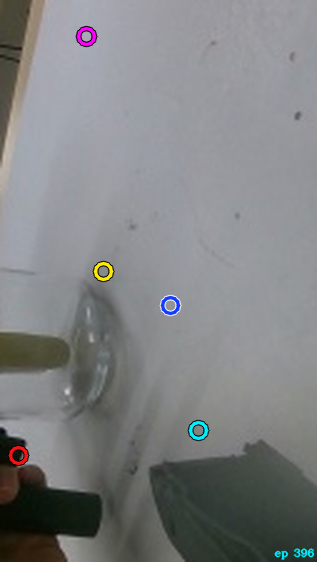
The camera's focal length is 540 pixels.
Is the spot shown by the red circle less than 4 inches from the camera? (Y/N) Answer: N.
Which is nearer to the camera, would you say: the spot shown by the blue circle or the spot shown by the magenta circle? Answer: The spot shown by the blue circle.
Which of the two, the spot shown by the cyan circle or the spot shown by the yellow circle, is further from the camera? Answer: The spot shown by the yellow circle.
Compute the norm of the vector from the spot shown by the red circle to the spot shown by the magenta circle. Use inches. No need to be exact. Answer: 10 inches.
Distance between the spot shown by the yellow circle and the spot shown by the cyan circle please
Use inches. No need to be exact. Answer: 5 inches.
